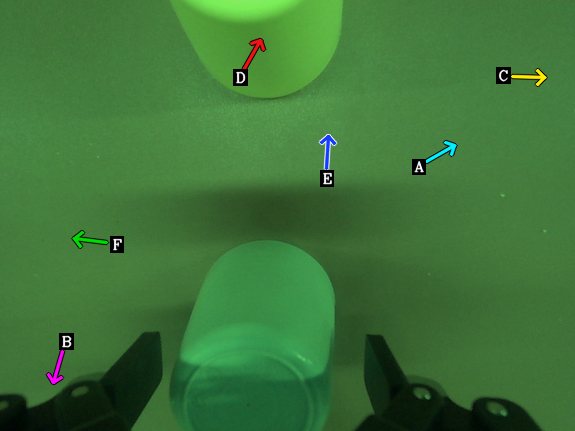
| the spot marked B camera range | 0.207 m |
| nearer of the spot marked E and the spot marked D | the spot marked D |
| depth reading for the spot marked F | 0.191 m |
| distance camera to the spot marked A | 0.181 m |
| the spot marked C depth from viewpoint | 0.175 m |
